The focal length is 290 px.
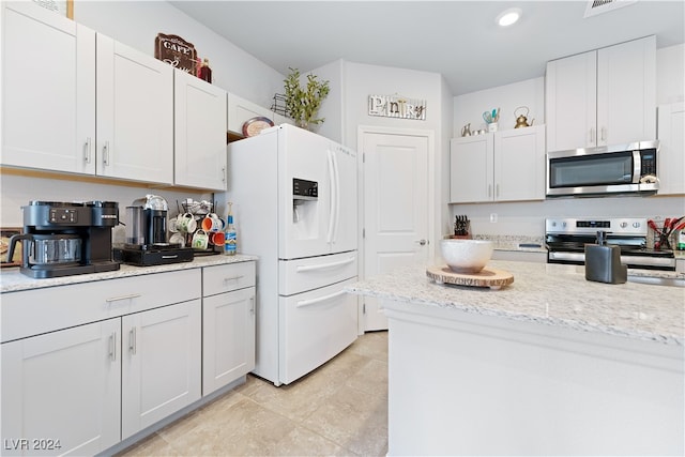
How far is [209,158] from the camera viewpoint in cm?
211

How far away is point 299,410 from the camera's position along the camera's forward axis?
1.76 metres

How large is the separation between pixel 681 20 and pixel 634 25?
346 mm

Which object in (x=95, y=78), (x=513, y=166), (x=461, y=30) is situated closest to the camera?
(x=95, y=78)

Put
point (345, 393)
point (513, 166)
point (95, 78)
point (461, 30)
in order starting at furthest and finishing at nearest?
1. point (513, 166)
2. point (461, 30)
3. point (345, 393)
4. point (95, 78)

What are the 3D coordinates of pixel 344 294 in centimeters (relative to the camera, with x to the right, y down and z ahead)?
(1, 59, 256)

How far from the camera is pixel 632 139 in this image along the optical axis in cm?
261

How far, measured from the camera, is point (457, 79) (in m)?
3.34

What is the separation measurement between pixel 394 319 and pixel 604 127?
3.08m

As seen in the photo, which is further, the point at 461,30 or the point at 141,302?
the point at 461,30

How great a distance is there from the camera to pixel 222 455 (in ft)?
4.65

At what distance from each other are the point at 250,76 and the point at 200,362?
2539mm

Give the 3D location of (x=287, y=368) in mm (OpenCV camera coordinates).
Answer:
(-380, 966, 1981)

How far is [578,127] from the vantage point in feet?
9.32

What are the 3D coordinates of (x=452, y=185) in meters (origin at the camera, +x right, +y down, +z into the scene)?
(1.36, -0.53, 3.57)

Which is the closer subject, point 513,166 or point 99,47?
point 99,47

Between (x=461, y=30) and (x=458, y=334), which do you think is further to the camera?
(x=461, y=30)

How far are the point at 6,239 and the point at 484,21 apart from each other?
3521 mm

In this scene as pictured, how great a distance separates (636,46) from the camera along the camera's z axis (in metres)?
2.57

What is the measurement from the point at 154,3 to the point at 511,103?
3.62 meters

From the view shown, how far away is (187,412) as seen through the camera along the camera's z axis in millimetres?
1721

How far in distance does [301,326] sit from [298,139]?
1344mm

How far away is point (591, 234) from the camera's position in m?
2.95
